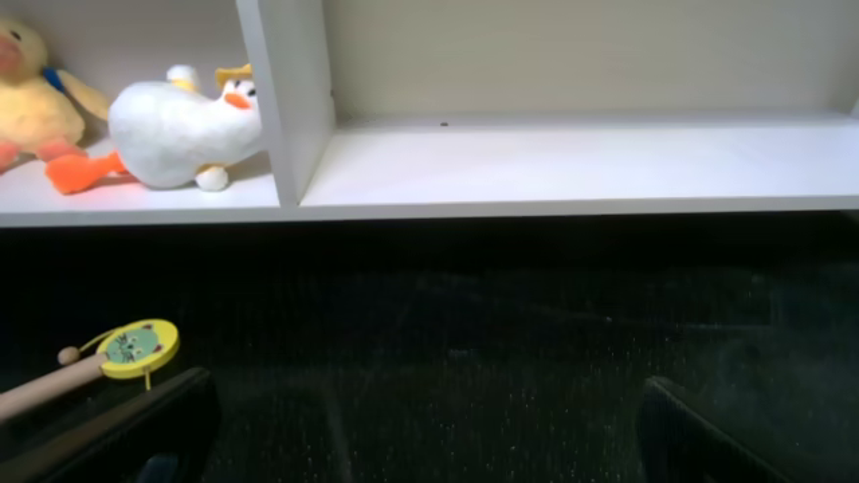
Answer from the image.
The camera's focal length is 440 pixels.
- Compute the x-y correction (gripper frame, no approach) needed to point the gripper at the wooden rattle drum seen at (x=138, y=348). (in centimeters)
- To center the wooden rattle drum seen at (x=138, y=348) on the tool axis, the gripper moves 20.1 cm left and 13.0 cm down.
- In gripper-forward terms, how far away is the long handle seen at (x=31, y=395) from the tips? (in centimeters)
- That'd be 11.3 cm.
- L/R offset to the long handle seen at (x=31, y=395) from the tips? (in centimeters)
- Roughly 24.3 cm left for the long handle seen at (x=31, y=395).
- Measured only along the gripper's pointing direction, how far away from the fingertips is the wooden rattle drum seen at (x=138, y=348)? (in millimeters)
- About 153 mm.
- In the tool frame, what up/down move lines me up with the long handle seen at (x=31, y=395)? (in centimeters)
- In the tool frame, the vertical correction needed to align with the long handle seen at (x=31, y=395) is 13.2 cm down.
